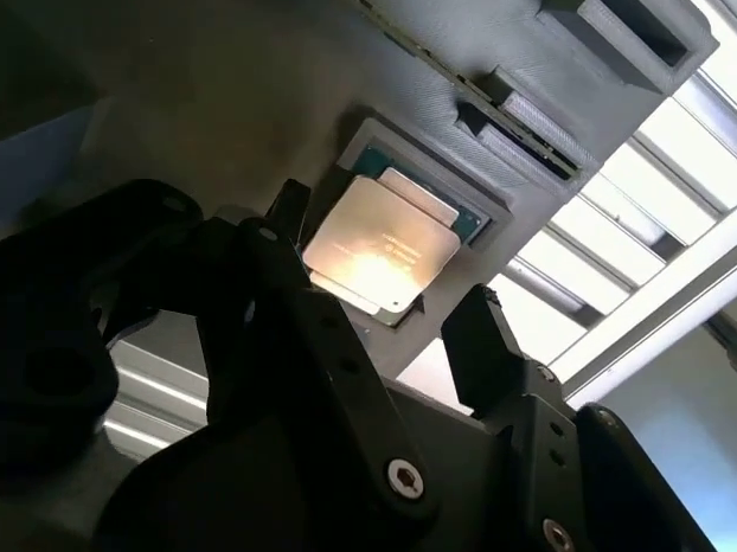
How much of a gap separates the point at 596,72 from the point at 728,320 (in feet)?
1.182

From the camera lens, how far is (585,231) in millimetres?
176

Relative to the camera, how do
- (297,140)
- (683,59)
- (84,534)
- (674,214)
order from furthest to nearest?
(674,214) > (297,140) > (683,59) > (84,534)

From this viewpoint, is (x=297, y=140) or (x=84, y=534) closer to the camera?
(x=84, y=534)

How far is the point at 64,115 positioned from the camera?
0.415 feet

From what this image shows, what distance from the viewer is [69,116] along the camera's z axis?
129 millimetres

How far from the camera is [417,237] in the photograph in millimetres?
151

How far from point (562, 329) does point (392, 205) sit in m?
0.104

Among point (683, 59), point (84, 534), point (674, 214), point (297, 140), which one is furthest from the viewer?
point (674, 214)

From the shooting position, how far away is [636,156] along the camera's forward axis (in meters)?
0.160

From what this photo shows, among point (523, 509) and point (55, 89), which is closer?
point (523, 509)

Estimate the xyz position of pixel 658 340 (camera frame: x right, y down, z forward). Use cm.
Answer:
(12.6, 2.8, 20.2)

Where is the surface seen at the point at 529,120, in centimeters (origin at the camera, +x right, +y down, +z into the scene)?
(4.3, -4.1, 12.3)

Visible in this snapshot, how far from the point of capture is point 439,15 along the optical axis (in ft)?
0.428

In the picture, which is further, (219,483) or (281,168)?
(281,168)

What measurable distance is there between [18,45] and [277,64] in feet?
0.245

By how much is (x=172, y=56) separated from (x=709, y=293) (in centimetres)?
21.6

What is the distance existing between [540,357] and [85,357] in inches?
7.39

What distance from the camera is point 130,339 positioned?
19.3 cm

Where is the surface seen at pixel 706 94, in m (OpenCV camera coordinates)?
(0.109, -0.059, 0.149)

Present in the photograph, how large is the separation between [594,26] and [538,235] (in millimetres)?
79

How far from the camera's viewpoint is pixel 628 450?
3.87 inches

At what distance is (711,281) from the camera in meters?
0.188
